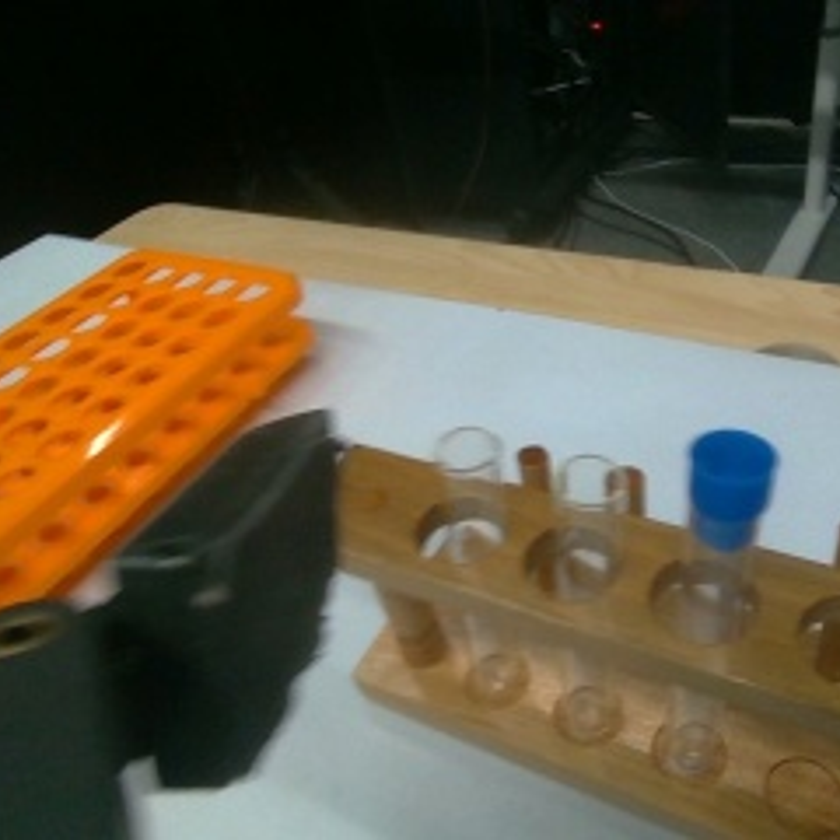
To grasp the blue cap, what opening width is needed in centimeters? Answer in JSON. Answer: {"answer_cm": 1.4}
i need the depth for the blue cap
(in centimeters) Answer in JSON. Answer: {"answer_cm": 13.8}
